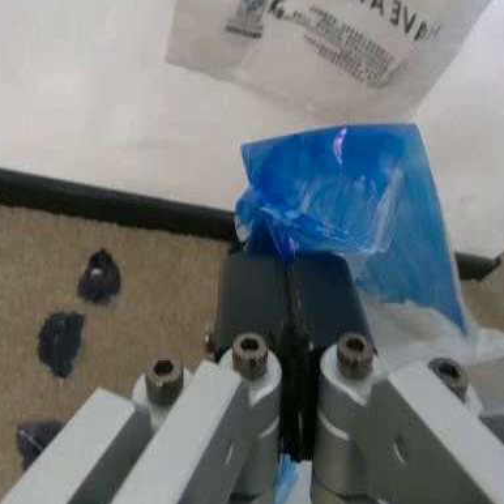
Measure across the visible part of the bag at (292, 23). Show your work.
True size ≈ 28.8 cm
Opposite edges: (173, 23), (472, 23)
Size in pixels = 472 - 173 = 299 px
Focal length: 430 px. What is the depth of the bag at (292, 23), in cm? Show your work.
Distance from the camera = focal length * true size / size in pixels = 430 * 28.8 / 299 = 41.4 cm
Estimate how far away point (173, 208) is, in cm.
57.3
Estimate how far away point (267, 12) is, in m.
0.388
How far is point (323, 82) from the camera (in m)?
0.447
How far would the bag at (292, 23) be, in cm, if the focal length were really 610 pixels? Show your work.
Distance from the camera = focal length * true size / size in pixels = 610 * 28.8 / 299 = 58.8 cm
